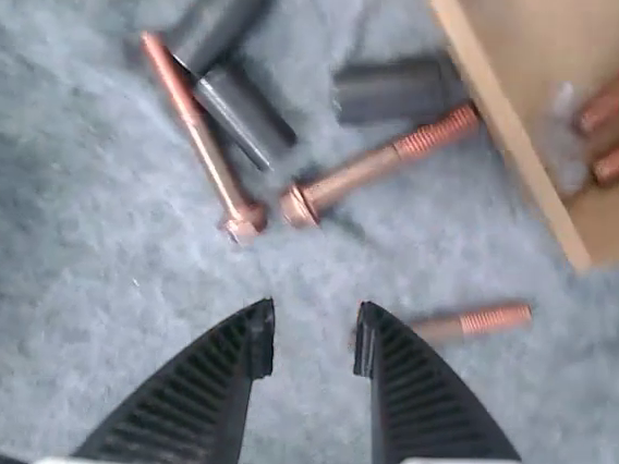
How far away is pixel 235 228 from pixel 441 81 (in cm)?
9.1

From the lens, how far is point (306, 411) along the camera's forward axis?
22.3cm

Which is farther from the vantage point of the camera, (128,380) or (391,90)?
(128,380)

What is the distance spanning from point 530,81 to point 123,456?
16.8 cm

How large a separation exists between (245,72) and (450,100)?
72mm

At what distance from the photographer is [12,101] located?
17.6cm

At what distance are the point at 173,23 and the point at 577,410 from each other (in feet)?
0.736

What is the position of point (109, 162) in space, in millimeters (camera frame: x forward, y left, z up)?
(187, 75, 26)

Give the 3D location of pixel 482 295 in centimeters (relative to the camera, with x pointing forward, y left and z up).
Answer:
(19.4, -6.9, -2.5)

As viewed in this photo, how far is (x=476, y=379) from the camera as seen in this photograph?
0.686ft

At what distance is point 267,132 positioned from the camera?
0.177 meters

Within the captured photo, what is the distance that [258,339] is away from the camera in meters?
0.115

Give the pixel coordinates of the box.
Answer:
(498, 119)

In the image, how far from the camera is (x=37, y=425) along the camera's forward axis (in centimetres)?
23.9

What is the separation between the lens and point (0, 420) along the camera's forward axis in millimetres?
236

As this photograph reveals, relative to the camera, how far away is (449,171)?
0.578ft

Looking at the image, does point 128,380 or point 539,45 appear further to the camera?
point 128,380

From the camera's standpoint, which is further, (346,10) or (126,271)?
(126,271)
